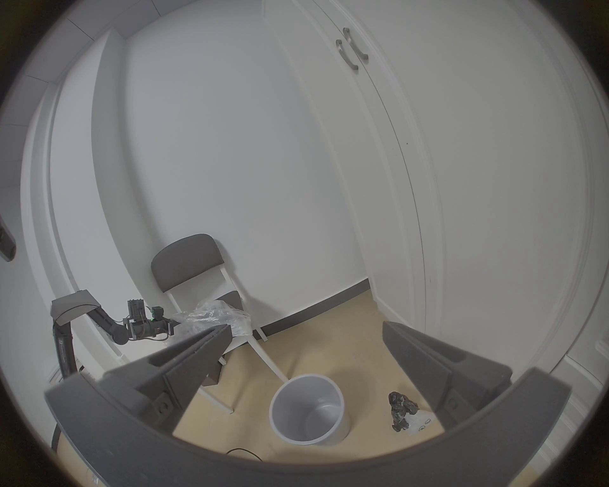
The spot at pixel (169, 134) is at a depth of 25.1 inches.
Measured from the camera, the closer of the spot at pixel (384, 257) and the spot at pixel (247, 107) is the spot at pixel (384, 257).
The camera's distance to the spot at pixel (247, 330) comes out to 18.6 inches.
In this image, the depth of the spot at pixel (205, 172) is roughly 29.1 inches.
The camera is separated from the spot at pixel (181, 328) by 18.0 inches.
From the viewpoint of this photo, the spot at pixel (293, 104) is 29.1 inches away.
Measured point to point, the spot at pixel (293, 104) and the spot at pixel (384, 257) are 36.0 inches apart.
